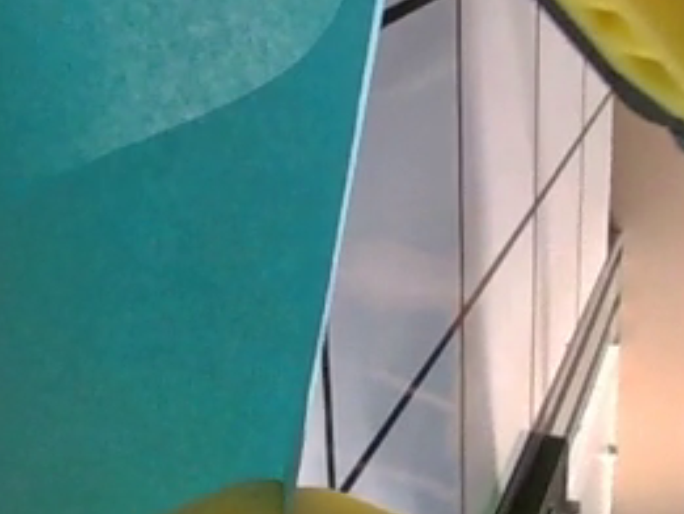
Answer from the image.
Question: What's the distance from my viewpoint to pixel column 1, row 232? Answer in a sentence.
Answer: The distance between the lens and pixel column 1, row 232 is 9.9 centimeters.

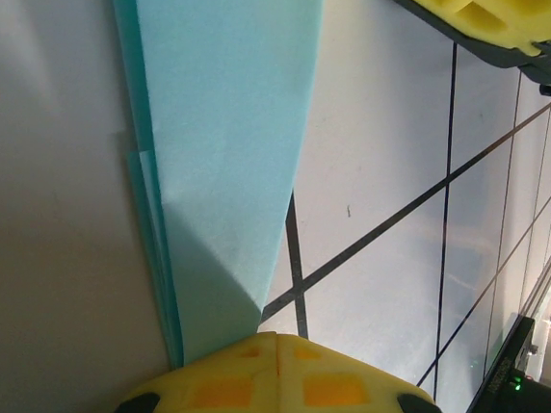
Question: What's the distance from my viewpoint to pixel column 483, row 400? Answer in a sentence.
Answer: The distance between the lens and pixel column 483, row 400 is 30.3 centimeters.

